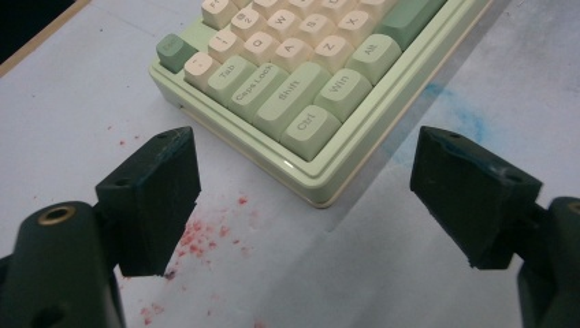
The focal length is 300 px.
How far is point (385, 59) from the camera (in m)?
0.13
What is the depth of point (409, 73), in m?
0.13
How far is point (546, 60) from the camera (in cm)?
13.8
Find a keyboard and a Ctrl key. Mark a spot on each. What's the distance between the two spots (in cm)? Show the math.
Keyboard: pixel (298, 74), depth ≈ 14.0 cm
Ctrl key: pixel (315, 126), depth ≈ 12.5 cm
Difference across the image ≈ 2.7 cm
Depth difference = 14.0 - 12.5 = 1.5 cm
Total distance = √(difference across the image² + depth difference²) = √(2.7² + 1.5²) = 3.1 cm
